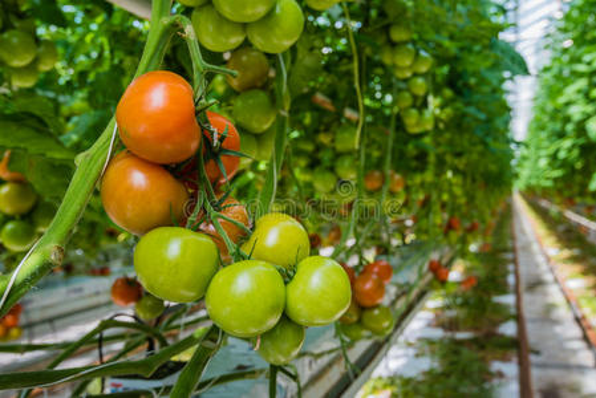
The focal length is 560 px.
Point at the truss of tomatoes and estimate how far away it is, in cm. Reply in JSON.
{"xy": [199, 248], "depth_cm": 42.4}
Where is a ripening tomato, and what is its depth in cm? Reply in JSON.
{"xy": [159, 118], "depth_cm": 40.5}
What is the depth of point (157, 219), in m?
0.445
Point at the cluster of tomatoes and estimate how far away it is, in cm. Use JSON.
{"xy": [409, 77], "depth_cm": 145.2}
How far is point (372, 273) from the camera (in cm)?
103.4
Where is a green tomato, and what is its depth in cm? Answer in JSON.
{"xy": [175, 263], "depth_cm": 41.3}
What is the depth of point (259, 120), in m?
0.805
